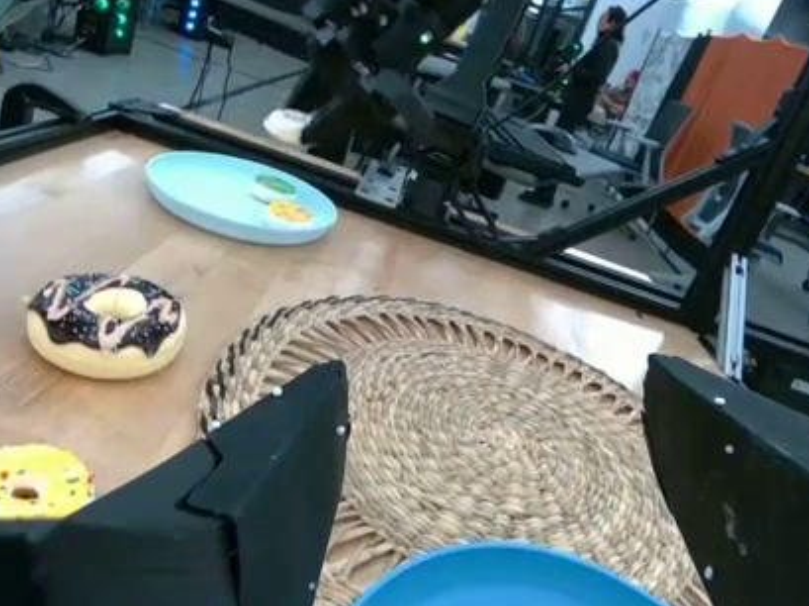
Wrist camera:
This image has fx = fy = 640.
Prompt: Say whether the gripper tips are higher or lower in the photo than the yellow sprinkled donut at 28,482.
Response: In the photo, the gripper tips appear higher than the yellow sprinkled donut at 28,482.

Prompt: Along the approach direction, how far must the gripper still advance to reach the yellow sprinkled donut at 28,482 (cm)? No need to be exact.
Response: 11 centimetres in the pointing direction.

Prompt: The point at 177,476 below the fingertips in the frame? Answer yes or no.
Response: Yes.

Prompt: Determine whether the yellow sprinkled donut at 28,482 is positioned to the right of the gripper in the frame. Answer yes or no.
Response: no

